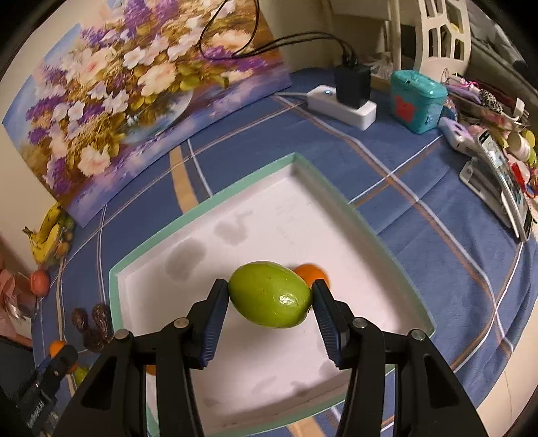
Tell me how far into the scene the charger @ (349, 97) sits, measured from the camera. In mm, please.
About 234 millimetres.
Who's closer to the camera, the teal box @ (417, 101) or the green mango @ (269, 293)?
The green mango.
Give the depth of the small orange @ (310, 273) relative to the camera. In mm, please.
About 156 millimetres.
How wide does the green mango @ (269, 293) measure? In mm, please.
About 48 millimetres.
